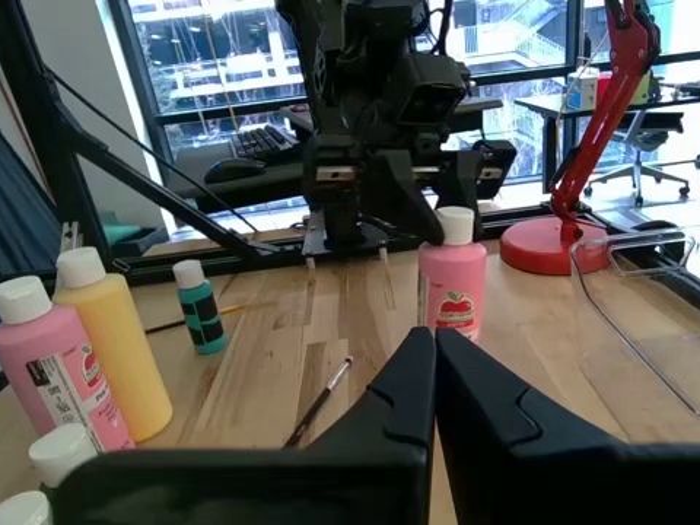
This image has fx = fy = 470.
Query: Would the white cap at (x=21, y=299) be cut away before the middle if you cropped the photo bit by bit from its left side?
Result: Yes.
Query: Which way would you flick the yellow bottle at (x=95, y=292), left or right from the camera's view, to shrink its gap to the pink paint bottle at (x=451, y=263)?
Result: Right.
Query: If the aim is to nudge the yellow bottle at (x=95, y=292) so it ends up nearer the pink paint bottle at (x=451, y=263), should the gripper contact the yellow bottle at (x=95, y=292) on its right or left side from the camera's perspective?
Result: Left.
